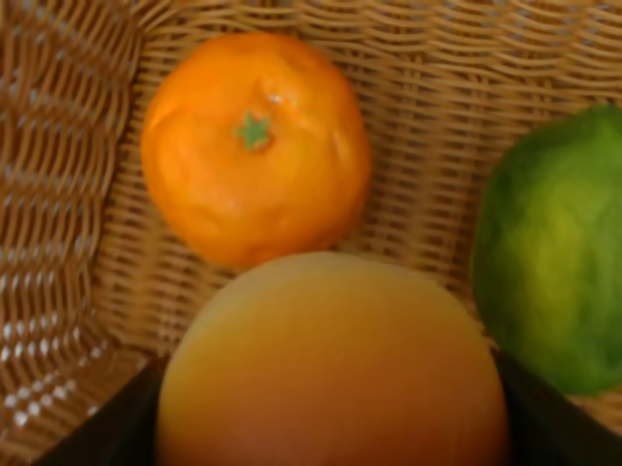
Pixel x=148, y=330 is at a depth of 23.0 cm.
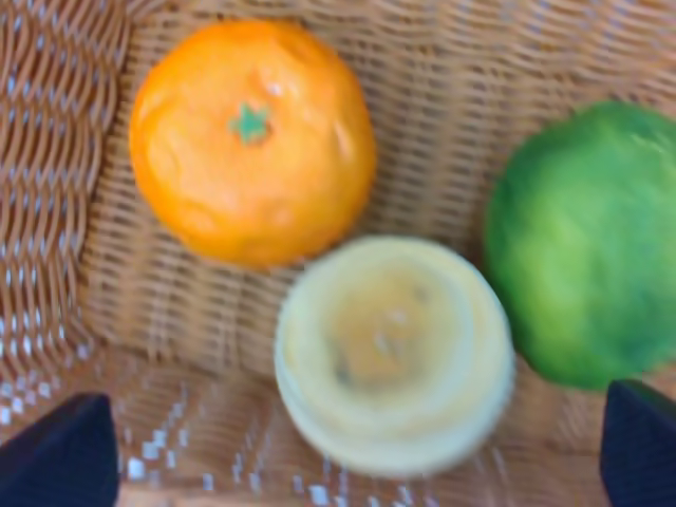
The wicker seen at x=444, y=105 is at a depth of 22.6 cm.
